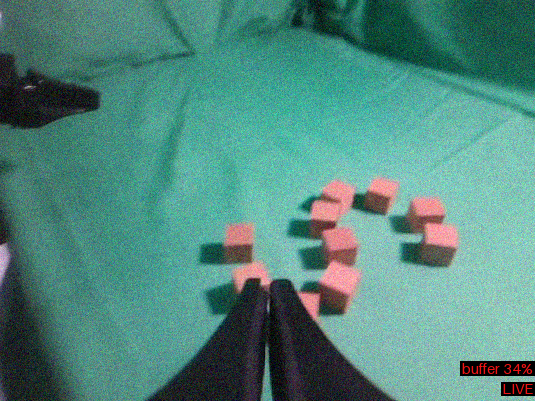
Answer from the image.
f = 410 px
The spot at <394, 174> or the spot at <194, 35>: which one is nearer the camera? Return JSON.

{"answer": "spot at <394, 174>"}

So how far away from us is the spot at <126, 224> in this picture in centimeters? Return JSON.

{"answer_cm": 50.5}

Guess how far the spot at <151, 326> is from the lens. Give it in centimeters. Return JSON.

{"answer_cm": 38.6}

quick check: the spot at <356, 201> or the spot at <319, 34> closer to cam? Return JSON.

{"answer": "spot at <356, 201>"}

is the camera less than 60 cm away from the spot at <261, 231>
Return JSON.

{"answer": true}

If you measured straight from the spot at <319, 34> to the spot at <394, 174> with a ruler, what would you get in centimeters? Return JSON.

{"answer_cm": 63.4}

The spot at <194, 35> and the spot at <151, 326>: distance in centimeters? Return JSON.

{"answer_cm": 76.5}

